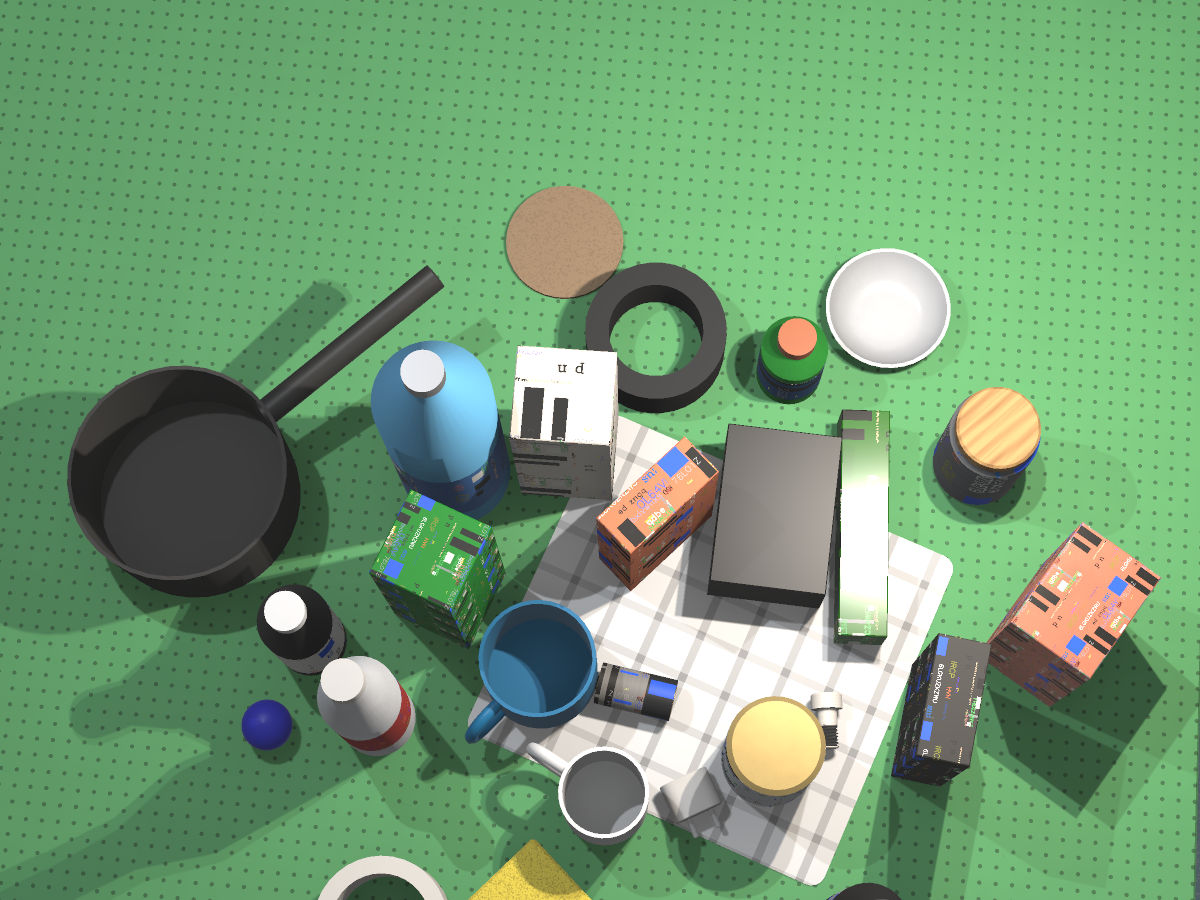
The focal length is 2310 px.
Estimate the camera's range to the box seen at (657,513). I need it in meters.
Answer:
1.70 metres
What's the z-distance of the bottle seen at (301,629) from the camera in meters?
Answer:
1.72 metres
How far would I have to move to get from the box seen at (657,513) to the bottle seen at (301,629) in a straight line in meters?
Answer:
0.28 metres
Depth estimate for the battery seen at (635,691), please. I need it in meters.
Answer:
1.80 metres
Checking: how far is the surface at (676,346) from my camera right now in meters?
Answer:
1.90 metres
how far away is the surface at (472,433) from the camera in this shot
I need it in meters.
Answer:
1.64 metres
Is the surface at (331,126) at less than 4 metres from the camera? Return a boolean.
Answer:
True
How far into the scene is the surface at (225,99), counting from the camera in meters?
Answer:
1.96 metres
